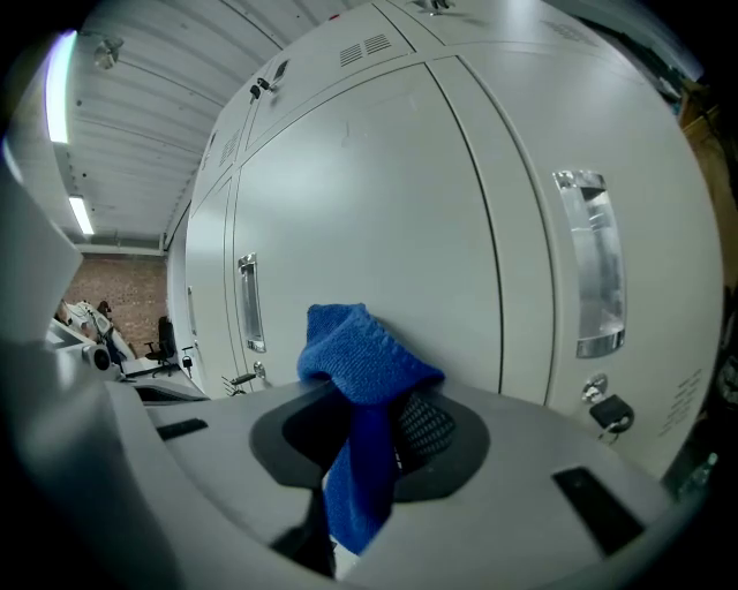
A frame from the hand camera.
> Seen from the camera, which is farther off, the blue cloth located at <359, 370> or pixel <298, 173>?
pixel <298, 173>
> From the camera's point of view, which is nearer: pixel <266, 365> or pixel <465, 375>?
pixel <465, 375>
> Taking depth into account, what's the distance between pixel <465, 375> and the blue cloth located at <359, 370>?
0.065 m
> Report the depth value at pixel <300, 413>.
0.058 m
